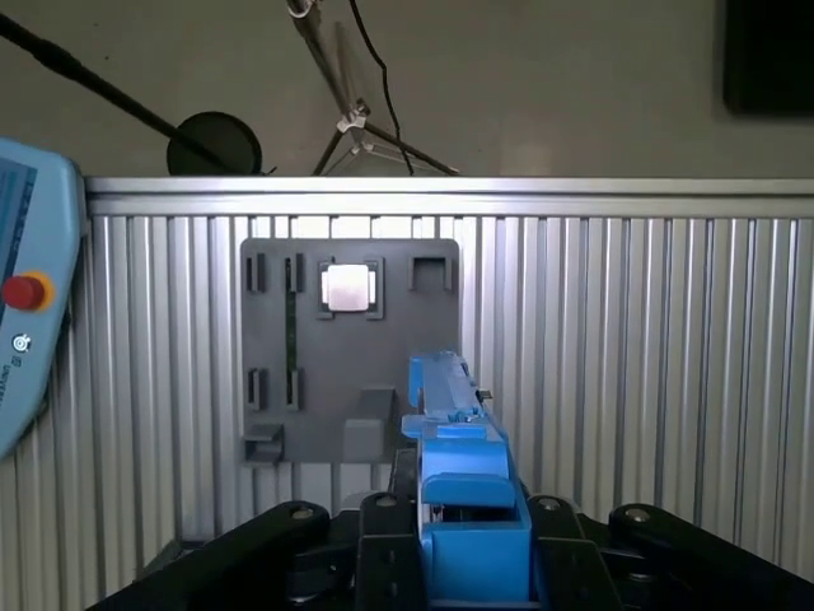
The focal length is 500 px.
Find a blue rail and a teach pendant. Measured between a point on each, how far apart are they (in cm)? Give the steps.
Blue rail: pixel (448, 427), depth: about 11.5 cm
Teach pendant: pixel (26, 298), depth: about 42.7 cm
Difference in the image plane: about 34.3 cm
Depth difference = 42.7 - 11.5 = 31.2 cm
Total distance = sqrt(difference in the image plane^2 + depth difference^2) = sqrt(34.3^2 + 31.2^2) = 46.4 cm
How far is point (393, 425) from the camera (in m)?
0.479
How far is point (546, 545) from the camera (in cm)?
8.9
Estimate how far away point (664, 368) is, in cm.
48.1
